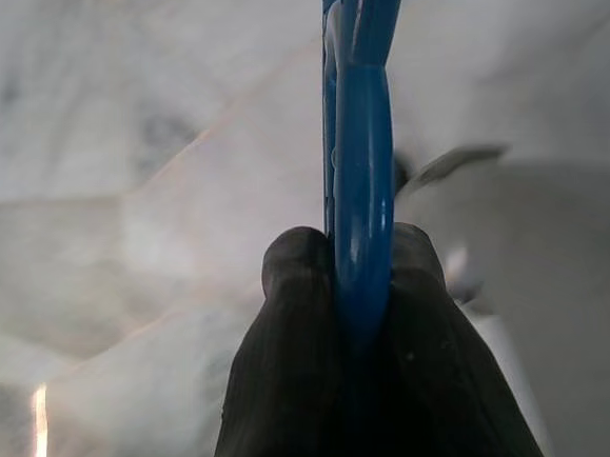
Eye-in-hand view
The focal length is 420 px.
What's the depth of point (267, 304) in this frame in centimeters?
~7.0 centimetres
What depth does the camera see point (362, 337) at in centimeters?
~6.6 centimetres
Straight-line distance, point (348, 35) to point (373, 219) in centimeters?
~2.9 centimetres
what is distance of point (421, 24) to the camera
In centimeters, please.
~52.2 centimetres
